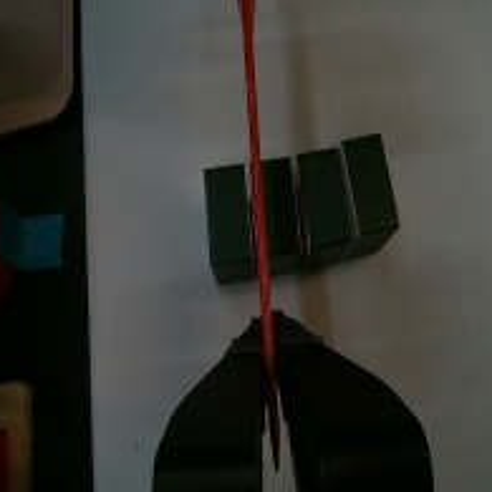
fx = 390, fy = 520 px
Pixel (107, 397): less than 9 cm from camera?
Nope
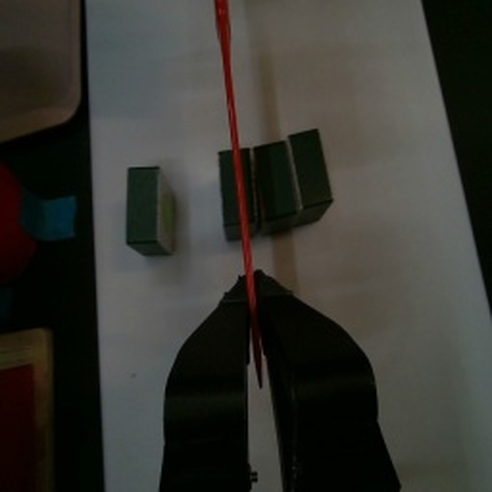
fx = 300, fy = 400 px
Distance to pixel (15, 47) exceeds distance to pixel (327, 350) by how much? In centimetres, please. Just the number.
15.2
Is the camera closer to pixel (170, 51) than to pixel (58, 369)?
Nope
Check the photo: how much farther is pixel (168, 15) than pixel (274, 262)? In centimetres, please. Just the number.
3.3
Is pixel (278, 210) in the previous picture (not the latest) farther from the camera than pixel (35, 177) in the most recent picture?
Nope
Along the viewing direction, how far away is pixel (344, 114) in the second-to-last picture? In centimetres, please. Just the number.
22.2
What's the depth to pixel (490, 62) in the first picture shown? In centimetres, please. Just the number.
22.1
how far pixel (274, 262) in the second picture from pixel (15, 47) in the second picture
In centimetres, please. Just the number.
23.8
